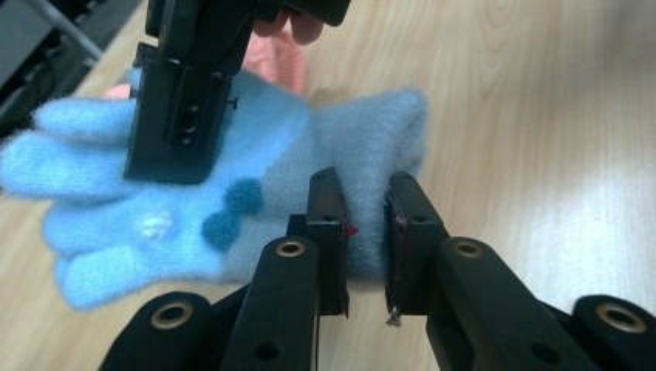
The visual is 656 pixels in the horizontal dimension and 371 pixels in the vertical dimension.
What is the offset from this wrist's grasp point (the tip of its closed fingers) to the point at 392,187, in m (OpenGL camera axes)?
(0.008, 0.007, 0.023)

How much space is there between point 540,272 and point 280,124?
172 millimetres

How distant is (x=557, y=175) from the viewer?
21.3 cm

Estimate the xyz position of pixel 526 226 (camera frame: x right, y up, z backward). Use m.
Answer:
(0.122, -0.025, -0.205)

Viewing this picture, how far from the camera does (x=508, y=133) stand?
23.5 centimetres

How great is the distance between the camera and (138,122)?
0.095 metres

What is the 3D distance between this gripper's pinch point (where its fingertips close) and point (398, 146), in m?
0.026

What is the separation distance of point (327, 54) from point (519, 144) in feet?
0.620

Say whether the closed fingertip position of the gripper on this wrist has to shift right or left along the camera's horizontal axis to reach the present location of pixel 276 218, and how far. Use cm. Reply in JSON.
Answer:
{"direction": "left", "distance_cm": 2.7}

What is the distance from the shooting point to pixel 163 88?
0.094m

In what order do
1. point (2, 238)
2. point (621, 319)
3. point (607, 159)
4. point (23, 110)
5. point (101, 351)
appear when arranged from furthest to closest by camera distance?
point (23, 110)
point (2, 238)
point (101, 351)
point (607, 159)
point (621, 319)

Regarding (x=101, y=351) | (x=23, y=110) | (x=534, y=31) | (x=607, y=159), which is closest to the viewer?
(x=607, y=159)

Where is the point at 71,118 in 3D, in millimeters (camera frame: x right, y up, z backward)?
(-72, 19, -94)

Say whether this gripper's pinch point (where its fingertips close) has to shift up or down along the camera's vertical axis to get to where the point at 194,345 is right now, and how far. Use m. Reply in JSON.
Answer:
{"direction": "down", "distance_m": 0.016}

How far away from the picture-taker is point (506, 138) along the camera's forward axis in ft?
0.768

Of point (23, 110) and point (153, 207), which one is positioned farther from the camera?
point (23, 110)

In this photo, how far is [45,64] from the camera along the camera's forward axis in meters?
1.762

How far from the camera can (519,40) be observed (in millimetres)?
268

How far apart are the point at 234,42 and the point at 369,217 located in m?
0.060

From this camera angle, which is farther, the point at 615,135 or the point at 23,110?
the point at 23,110

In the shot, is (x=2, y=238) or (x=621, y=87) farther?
(x=2, y=238)

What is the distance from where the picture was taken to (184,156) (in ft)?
0.351

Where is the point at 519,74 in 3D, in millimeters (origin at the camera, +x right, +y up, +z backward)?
(145, 85, -254)

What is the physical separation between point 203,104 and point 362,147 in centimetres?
4.8

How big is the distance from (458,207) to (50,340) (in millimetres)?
328

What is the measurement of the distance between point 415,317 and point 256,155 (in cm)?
14.3

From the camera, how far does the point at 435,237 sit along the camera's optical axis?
0.240ft
